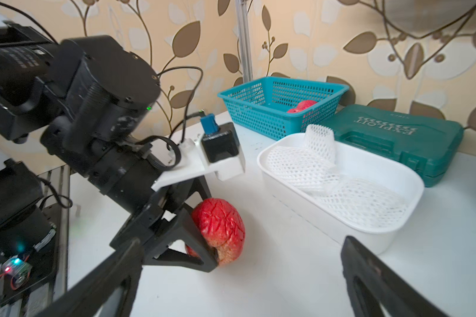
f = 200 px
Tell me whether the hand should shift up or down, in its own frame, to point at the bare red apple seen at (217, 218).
It's down in the gripper's frame.
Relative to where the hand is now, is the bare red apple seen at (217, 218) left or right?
Left.
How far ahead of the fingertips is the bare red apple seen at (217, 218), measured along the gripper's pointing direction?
Roughly 0.095 meters ahead of the tips.
